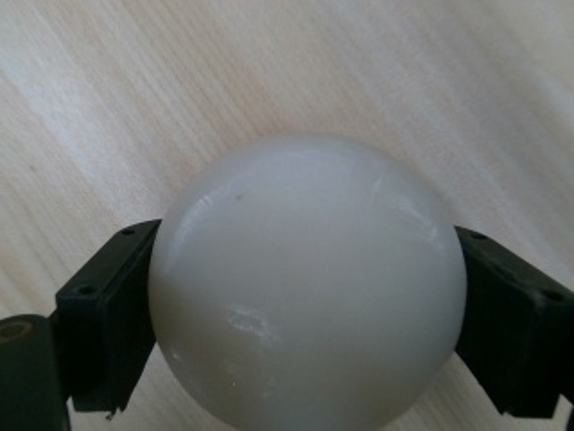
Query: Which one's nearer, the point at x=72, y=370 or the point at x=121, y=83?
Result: point at x=72, y=370
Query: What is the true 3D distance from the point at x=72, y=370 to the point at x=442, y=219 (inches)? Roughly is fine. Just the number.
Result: 3
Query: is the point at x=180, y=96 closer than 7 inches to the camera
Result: yes
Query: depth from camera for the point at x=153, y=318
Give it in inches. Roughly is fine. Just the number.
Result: 3
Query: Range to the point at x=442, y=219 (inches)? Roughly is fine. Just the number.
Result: 3
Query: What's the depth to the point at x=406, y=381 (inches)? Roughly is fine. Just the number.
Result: 3
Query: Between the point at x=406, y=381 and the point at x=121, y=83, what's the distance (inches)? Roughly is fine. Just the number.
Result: 4
